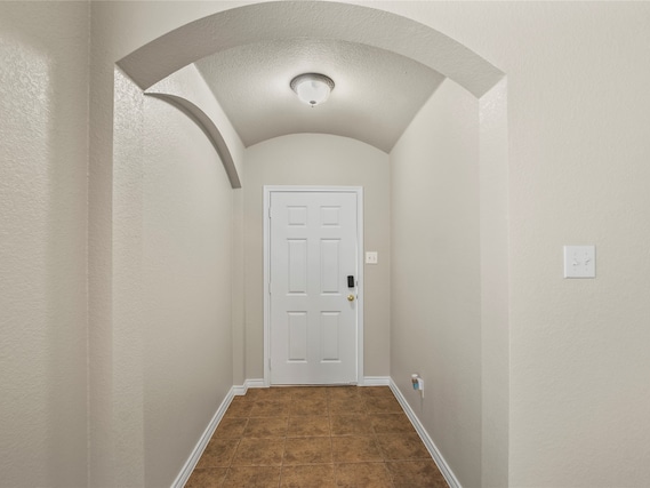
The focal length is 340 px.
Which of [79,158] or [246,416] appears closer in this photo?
[79,158]

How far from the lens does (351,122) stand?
113 inches

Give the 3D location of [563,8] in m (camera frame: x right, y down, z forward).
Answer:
(0.86, -0.84, 1.20)

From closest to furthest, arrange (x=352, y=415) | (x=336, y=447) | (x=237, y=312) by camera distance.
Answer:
(x=336, y=447), (x=352, y=415), (x=237, y=312)

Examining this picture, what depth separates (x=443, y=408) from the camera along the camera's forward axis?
1.95 meters

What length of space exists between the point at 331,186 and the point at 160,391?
7.21ft

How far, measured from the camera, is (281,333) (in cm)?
325

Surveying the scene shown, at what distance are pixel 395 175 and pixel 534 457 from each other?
2.33 metres

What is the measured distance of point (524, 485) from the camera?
1190 millimetres

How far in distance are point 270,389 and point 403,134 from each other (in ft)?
8.36

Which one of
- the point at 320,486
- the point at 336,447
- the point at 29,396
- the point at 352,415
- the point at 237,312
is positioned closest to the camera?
the point at 29,396

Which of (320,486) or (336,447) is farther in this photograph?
(336,447)

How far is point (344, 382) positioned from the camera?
128 inches

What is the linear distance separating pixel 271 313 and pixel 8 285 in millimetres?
2398

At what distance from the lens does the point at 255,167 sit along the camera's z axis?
10.6 feet

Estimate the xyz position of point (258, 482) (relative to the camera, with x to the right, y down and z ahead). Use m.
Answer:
(-0.36, 1.30, 1.87)

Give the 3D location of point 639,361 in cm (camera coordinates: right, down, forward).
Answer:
(113, 42, 120)

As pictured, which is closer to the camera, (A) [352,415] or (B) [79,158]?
(B) [79,158]

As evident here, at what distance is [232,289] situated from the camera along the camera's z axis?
10.0 feet

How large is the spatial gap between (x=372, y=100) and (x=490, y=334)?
1.77 m

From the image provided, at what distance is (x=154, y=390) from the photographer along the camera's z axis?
1.56 metres

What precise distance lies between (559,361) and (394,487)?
1174 millimetres

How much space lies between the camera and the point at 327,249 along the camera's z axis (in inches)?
128
